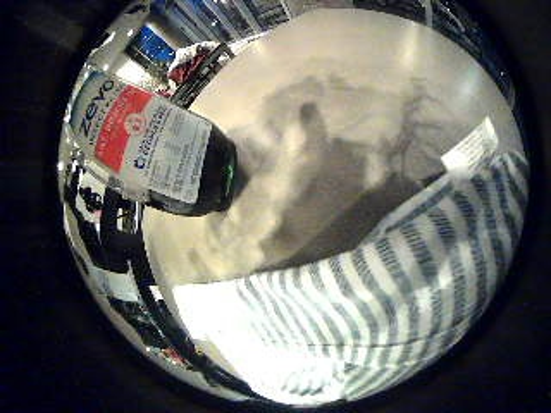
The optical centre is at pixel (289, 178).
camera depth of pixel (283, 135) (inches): 4
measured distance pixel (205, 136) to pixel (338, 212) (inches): 4
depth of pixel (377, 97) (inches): 3
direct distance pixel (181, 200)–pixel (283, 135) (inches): 4
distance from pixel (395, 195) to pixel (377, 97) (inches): 3
